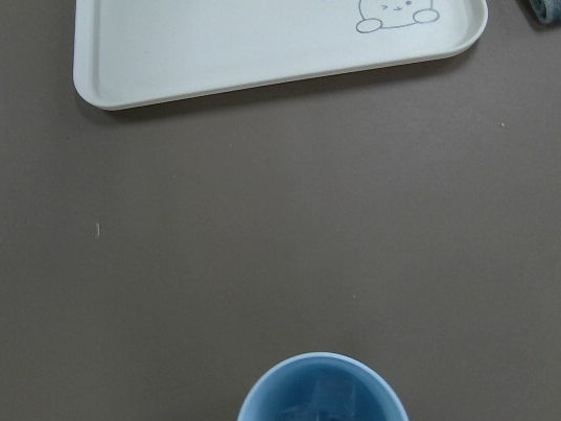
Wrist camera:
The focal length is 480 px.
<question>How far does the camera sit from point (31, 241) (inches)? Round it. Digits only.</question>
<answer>13</answer>
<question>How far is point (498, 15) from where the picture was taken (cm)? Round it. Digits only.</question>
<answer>35</answer>
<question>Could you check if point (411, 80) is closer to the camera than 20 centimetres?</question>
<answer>no</answer>
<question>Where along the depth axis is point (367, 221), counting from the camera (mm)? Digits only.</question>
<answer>319</answer>
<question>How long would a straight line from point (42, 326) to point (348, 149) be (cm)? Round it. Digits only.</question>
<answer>24</answer>
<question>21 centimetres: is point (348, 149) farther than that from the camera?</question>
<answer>yes</answer>
